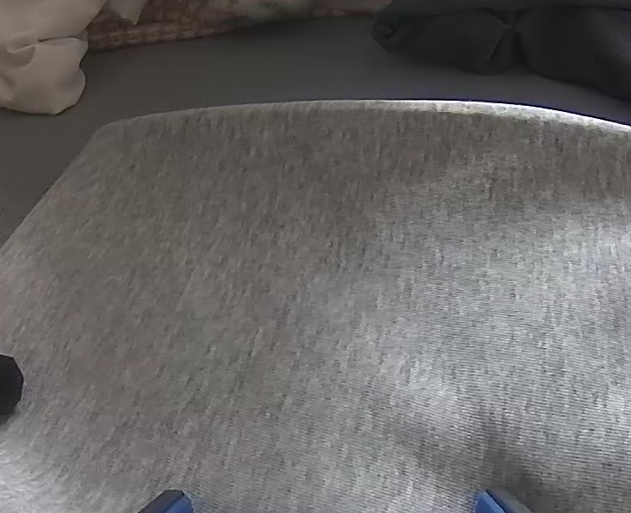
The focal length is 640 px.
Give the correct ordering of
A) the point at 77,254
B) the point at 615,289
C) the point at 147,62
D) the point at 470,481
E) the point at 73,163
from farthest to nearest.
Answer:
1. the point at 147,62
2. the point at 73,163
3. the point at 77,254
4. the point at 615,289
5. the point at 470,481

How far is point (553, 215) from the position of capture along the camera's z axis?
7.92 inches

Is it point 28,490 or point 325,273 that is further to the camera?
point 325,273

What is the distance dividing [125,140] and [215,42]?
18.4 centimetres

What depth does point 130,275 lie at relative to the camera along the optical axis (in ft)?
0.728

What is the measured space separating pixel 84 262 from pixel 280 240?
74 mm

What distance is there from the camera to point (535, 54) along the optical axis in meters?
0.323

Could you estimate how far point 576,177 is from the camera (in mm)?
205

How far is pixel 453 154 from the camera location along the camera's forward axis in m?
0.218

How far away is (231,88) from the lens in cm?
36.0

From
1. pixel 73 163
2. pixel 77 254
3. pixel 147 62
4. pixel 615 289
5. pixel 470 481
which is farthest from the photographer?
pixel 147 62

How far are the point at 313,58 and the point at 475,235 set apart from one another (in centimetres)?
21.5

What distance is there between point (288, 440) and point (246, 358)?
0.105 feet

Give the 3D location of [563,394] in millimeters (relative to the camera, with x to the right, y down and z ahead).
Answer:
(65, 35, 158)

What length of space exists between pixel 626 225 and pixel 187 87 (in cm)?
26.5

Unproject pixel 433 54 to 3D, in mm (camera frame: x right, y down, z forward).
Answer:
(62, -111, 336)

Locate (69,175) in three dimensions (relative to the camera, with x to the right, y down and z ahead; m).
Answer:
(-0.107, -0.037, 0.267)

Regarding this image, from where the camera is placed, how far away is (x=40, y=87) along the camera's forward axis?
1.222ft

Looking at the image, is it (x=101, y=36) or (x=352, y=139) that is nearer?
(x=352, y=139)

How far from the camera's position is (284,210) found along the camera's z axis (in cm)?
22.7

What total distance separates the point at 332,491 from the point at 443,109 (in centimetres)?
14.0

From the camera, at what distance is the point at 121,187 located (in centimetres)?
25.5

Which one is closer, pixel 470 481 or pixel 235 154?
pixel 470 481
